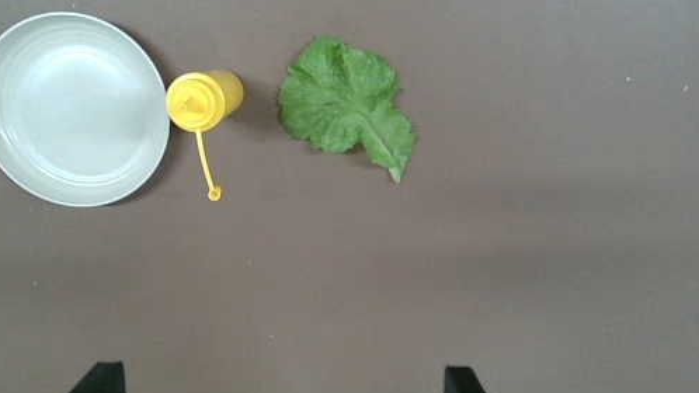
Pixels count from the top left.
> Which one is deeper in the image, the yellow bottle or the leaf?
The leaf.
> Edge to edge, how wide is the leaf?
14 cm.
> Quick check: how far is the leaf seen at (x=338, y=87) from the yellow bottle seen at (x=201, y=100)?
18 cm.
